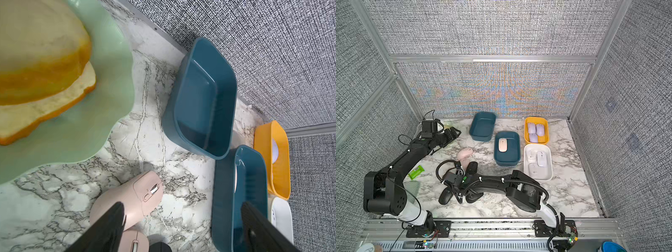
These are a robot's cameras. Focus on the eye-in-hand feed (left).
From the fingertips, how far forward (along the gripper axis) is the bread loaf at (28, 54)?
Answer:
Approx. 7.3 cm.
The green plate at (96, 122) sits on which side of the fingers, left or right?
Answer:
Left, that's it.
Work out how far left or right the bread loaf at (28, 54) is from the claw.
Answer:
Roughly 13.0 cm left.
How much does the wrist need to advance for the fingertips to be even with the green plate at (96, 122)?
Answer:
Estimated 10.7 cm.
